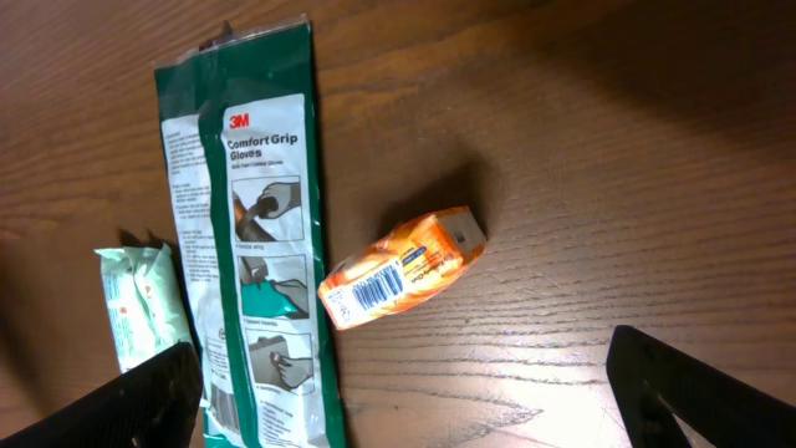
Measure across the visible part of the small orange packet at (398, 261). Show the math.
Actual span: about 3.3 cm
Edges: (383, 237), (423, 301)
Span in the image = sqrt((423 - 383)^2 + (301 - 237)^2) = 75 px
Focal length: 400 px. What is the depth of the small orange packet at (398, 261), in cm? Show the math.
Depth = focal length * actual span / span in the image = 400 * 3.3 / 75 = 17.6 cm
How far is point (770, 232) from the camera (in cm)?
16.2
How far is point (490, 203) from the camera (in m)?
0.207
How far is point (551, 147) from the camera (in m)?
0.191
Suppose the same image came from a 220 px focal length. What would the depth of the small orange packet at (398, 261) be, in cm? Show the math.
Depth = focal length * actual span / span in the image = 220 * 3.3 / 75 = 9.7 cm
